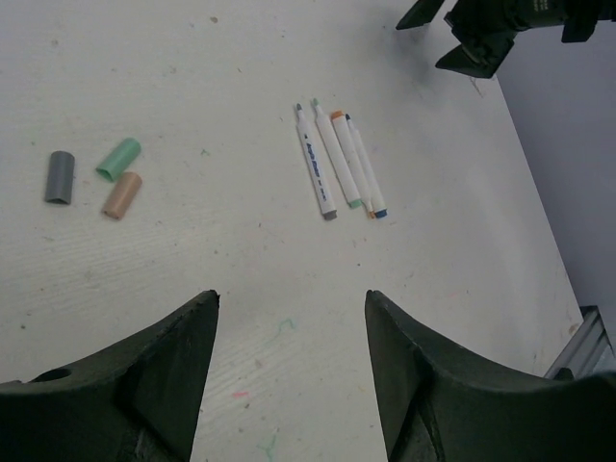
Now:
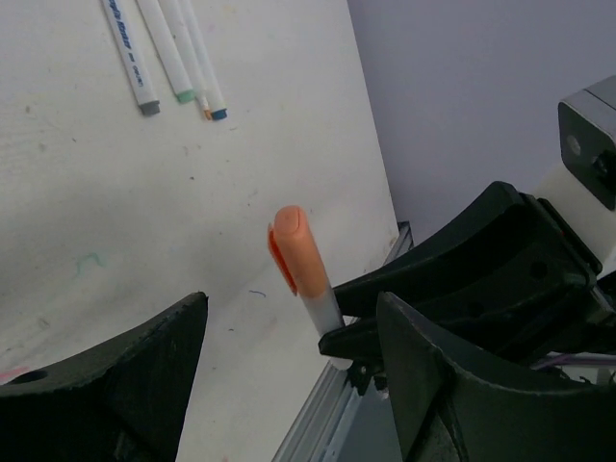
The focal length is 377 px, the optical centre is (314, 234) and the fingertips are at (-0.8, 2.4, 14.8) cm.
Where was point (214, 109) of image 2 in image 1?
[376, 210]
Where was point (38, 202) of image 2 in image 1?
[261, 283]
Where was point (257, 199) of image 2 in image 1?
[413, 281]
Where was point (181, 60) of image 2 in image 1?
[352, 178]
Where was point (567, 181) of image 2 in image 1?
out of view
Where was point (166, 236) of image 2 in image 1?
[338, 309]
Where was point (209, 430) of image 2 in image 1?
out of view
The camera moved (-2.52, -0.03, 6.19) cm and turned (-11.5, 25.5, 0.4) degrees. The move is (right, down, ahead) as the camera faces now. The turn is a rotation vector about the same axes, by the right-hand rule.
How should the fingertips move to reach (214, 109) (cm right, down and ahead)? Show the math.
In image 1: (376, 210)
Lens distortion: small, but there's too little parallax to triangulate reliably
Depth by eye ≈ 29.4 cm
Right of the camera = (x - centre x) × depth / focal length = (214 - 314) × 29.4 / 377 = -7.8 cm
Down from the camera = (y - centre y) × depth / focal length = (109 - 234) × 29.4 / 377 = -9.7 cm
From the fingertips = (right, down, depth) - fingertips = (-7.8, -9.7, 29.4) - (-0.8, 2.4, 14.8) = (-7.0, -12.1, 14.6) cm
If I closed now, would that point be between the fingertips? no
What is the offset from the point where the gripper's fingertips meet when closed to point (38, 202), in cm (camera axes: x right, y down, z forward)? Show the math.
In image 1: (261, 283)
Lens distortion: small, but there's too little parallax to triangulate reliably
Depth by eye ≈ 18.5 cm
Right of the camera ≈ -13.7 cm
Down from the camera ≈ -1.6 cm
From the fingertips = (right, down, depth) - fingertips = (-13.7, -1.6, 18.5) - (-0.8, 2.4, 14.8) = (-12.9, -4.0, 3.7) cm
If I closed now, would that point be between the fingertips? no
